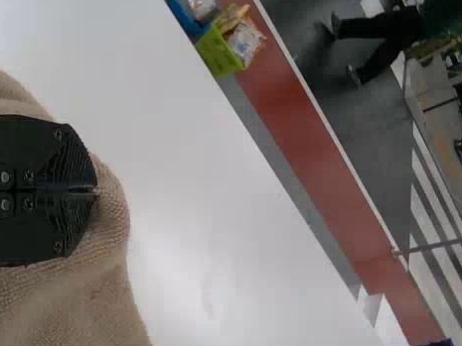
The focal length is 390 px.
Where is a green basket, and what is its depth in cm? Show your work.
Location: (222, 61)
Edge pixels: (203, 35), (231, 73)
Size in the image = √((231 - 203)² + (73 - 35)²) = 47 px
Actual size ≈ 22.1 cm
Distance from the camera = focal length × actual size / size in the image = 390 × 22.1 / 47 = 183.4 cm
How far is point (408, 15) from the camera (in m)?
3.955
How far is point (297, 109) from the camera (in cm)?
269.3
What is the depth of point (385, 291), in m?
2.922
